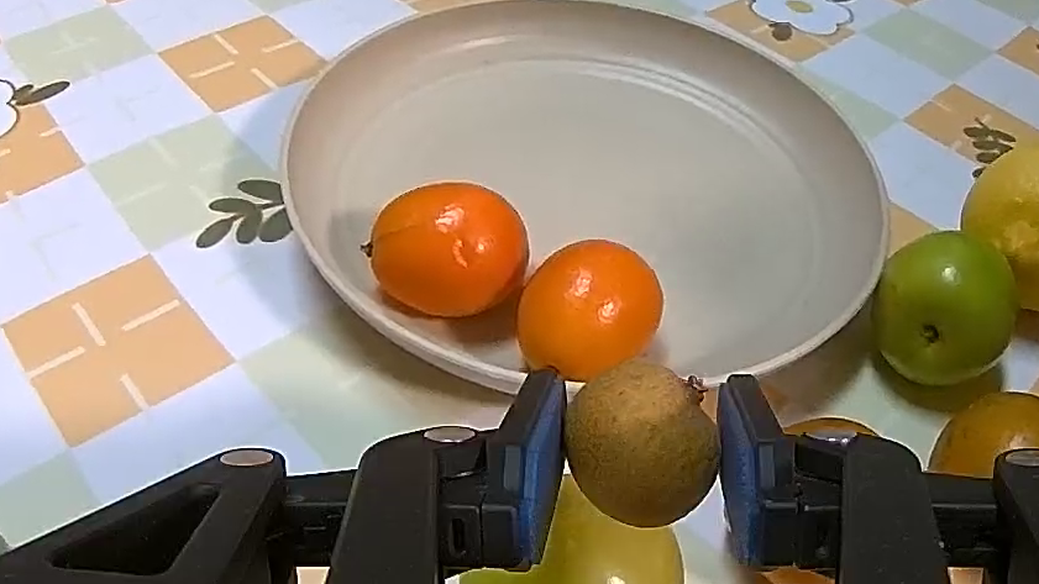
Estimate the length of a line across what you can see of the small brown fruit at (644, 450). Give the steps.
Physical size ≈ 2.7 cm
Edges: (605, 372), (679, 519)
Size in pixels = √((679 - 605)² + (519 - 372)²) = 165 px
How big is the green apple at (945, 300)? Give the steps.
Physical size ≈ 4.7 cm
Edges: (945, 231), (945, 388)
Size in pixels = 388 - 231 = 157 px
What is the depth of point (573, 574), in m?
0.168
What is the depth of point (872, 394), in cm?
26.9
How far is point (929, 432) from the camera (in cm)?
26.0
